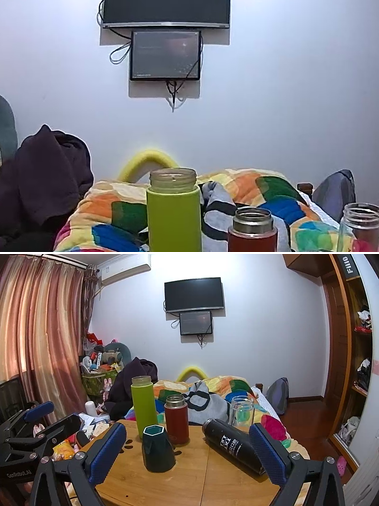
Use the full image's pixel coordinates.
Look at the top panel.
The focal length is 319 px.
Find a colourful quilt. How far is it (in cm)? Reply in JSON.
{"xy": [253, 185], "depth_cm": 111.7}
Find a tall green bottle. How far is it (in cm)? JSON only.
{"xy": [175, 244], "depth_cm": 34.6}
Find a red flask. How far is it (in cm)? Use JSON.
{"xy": [252, 249], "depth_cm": 36.1}
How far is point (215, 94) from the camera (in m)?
1.866
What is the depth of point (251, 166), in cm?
201.8
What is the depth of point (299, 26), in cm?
185.9
